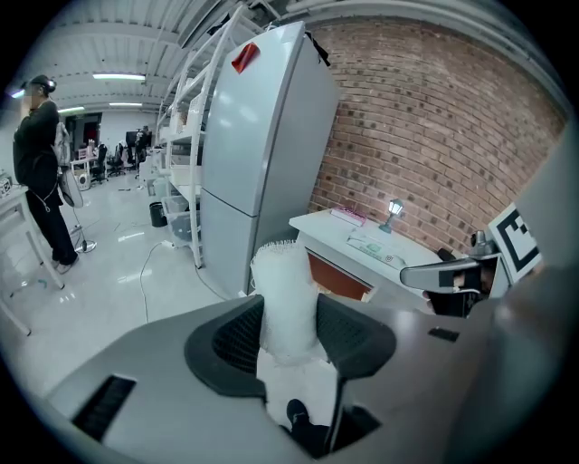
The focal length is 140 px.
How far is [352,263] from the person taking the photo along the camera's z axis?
0.397 meters

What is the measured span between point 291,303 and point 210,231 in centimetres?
84.0

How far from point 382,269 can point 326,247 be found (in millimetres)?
186

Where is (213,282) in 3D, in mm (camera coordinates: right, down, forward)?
(-584, 411, 955)

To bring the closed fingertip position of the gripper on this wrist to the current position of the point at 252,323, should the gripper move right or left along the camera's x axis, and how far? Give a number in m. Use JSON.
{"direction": "left", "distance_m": 0.035}

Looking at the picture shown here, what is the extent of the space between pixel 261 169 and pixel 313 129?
393 mm

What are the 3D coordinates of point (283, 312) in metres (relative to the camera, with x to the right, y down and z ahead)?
(-0.004, 0.064, 0.097)

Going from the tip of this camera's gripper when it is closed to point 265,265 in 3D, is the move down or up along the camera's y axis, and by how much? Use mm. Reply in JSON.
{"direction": "up", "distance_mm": 24}

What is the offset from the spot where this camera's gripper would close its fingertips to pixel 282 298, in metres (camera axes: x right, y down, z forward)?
(-0.013, -0.001, -0.012)

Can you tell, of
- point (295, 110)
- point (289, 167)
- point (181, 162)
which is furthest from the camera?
point (181, 162)

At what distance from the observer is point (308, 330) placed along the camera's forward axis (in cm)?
10.0

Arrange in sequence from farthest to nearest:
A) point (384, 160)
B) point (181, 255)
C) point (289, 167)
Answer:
point (181, 255) > point (384, 160) > point (289, 167)

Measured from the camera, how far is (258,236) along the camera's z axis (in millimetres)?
629

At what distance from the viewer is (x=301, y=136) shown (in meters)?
0.553

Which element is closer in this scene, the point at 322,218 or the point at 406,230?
the point at 322,218

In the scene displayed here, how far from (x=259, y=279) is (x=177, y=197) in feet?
4.879

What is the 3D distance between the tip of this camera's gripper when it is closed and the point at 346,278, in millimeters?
400

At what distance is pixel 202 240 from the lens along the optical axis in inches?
35.51

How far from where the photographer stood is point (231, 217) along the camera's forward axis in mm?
606

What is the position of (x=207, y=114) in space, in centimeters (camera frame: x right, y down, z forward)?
(-48.9, -69.6, 60.7)

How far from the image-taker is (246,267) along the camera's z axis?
65.2 cm

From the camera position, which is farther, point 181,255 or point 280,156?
point 181,255

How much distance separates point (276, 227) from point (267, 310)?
63.4 centimetres

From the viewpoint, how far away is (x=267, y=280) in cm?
10.4

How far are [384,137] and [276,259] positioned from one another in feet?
3.226

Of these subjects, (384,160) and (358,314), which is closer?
(358,314)

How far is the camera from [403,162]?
61.3 centimetres
